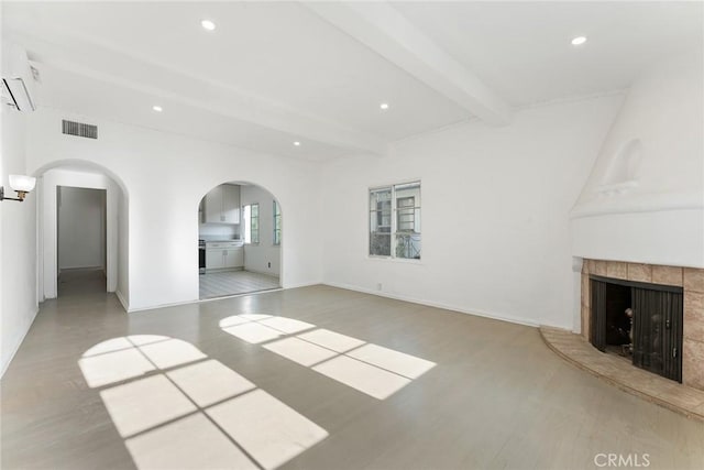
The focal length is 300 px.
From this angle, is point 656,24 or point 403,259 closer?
point 656,24

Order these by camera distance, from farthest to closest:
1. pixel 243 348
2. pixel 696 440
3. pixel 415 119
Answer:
1. pixel 415 119
2. pixel 243 348
3. pixel 696 440

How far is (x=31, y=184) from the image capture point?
2.63 metres

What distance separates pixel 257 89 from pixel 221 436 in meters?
3.64

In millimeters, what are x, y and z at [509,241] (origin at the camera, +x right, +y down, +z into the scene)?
(2316, 97, 4430)

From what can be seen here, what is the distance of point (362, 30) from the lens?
93.7 inches

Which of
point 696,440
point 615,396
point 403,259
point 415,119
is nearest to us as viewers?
point 696,440

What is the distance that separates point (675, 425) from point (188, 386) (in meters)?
3.63

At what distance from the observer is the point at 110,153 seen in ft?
15.5

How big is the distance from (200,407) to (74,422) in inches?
31.4

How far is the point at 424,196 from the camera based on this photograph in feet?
17.9

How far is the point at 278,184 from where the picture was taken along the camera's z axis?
6.81 m

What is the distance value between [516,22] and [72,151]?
228 inches

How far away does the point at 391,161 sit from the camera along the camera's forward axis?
239 inches

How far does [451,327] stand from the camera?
4156mm

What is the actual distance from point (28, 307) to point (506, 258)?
6775 mm

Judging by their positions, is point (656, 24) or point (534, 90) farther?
point (534, 90)

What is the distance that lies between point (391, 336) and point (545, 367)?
1643mm

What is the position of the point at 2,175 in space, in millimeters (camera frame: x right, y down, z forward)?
(-3203, -545, 2770)

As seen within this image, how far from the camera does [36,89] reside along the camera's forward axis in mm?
3648

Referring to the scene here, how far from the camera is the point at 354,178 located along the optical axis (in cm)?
684

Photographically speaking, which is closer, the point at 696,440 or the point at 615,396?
the point at 696,440

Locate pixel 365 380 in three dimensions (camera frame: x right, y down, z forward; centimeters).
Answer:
(12, 130, 270)
